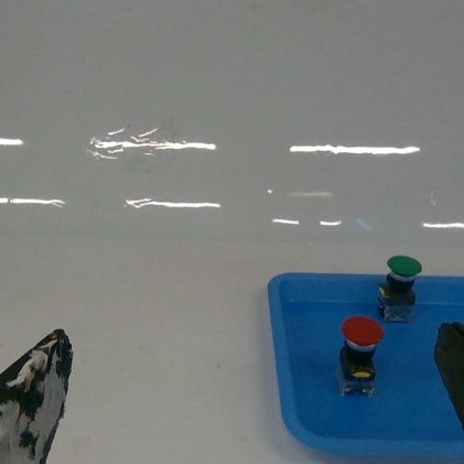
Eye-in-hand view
**Which way should the red button located at (362, 331) be pushed to move it toward the middle of the photo, right or left?
A) left B) right**
A)

**Suppose the picture is rotated 270 degrees clockwise. Is the tray located at (311, 409) then in the bottom or top half?
A) bottom B) top**
B)

**Swiping the red button located at (362, 331) away from the gripper: right or left, from the camera's view?
A) left B) right**
B)

